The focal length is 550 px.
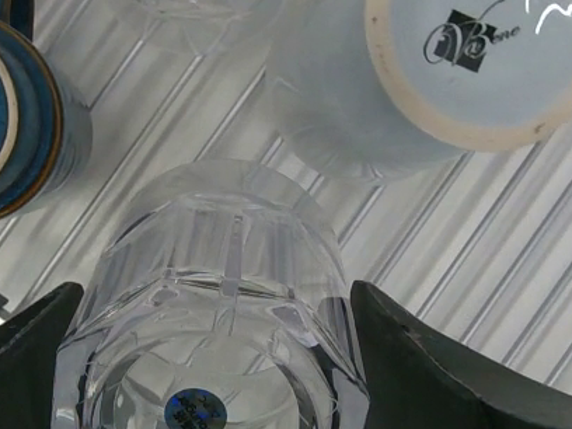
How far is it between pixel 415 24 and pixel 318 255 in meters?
0.064

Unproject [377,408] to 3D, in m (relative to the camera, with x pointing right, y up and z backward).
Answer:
(0.019, -0.042, -0.119)

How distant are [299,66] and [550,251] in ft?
0.601

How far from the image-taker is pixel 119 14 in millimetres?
251

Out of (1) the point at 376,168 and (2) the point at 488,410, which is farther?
(1) the point at 376,168

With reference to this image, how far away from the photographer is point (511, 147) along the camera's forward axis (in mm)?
144

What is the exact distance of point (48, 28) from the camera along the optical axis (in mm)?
252

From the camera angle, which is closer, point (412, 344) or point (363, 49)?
point (412, 344)

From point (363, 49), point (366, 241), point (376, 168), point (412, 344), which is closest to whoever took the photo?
point (412, 344)

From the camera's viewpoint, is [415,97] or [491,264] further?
[491,264]

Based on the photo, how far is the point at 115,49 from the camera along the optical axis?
0.845ft

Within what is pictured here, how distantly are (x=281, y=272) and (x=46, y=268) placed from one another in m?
0.178

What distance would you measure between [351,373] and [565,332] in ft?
0.778

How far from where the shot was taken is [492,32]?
5.94 inches

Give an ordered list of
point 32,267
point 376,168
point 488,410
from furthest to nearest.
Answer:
point 32,267 > point 376,168 > point 488,410

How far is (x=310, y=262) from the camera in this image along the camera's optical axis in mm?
135

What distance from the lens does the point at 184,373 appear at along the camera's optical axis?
0.110 m

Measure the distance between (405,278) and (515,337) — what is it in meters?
0.067

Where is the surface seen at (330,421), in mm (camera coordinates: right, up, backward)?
(9, -41, -111)

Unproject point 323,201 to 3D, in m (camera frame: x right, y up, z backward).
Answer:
(0.018, 0.007, -0.277)

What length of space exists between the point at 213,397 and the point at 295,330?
23 mm

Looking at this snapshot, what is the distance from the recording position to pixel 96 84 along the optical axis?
0.842 ft

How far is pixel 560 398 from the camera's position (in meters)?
0.078
